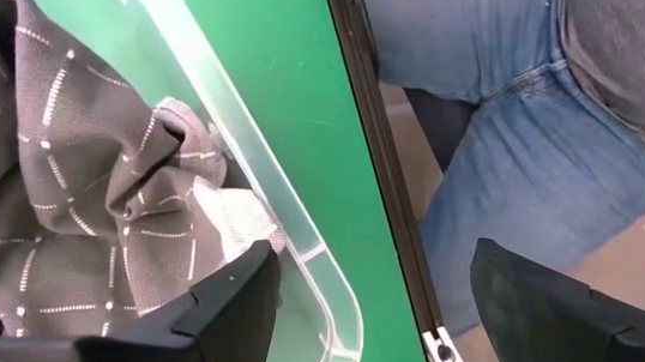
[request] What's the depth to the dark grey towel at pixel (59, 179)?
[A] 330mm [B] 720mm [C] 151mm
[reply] C
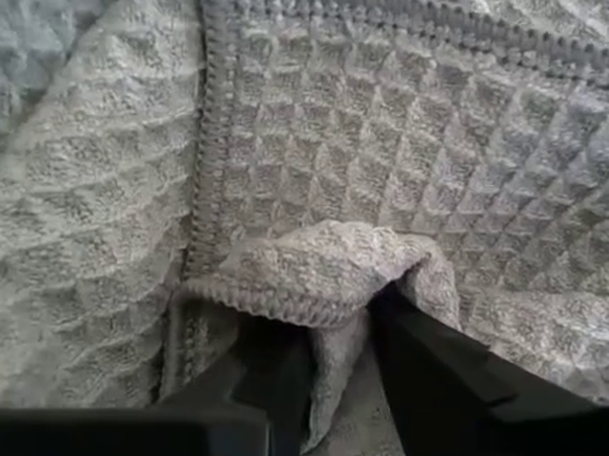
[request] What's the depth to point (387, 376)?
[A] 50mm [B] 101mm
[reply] B
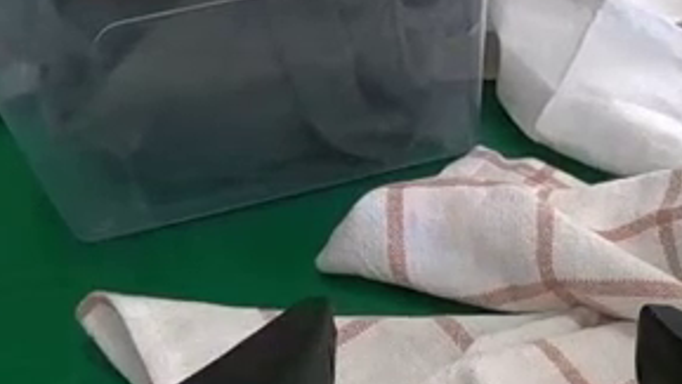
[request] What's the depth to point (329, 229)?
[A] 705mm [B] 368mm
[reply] B
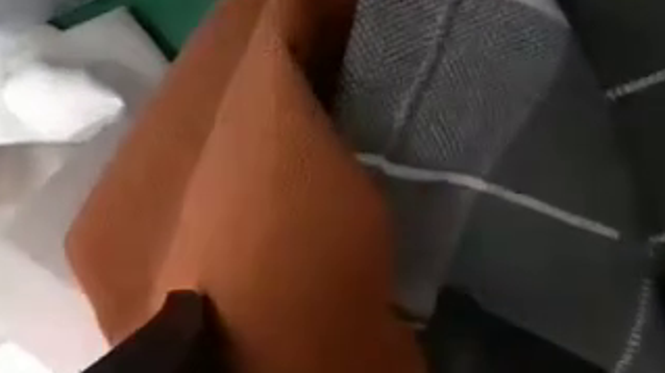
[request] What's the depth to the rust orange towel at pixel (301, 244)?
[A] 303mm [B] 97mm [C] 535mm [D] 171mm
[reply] B
